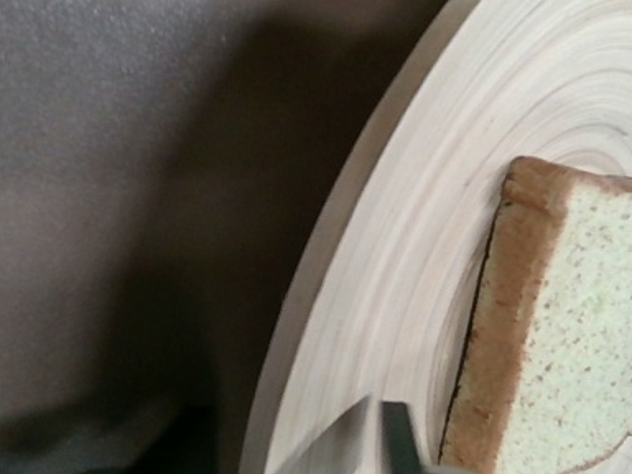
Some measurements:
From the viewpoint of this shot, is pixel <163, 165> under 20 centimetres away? yes
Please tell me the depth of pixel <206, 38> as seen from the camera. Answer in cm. Its depth is about 12.2 centimetres.
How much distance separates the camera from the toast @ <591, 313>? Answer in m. 0.192 metres, roughly.
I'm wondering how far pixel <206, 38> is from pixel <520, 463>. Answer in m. My estimate is 0.154 metres.
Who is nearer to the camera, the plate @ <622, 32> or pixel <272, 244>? Pixel <272, 244> is nearer the lens.
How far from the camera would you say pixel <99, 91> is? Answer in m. Close to 0.112 metres.
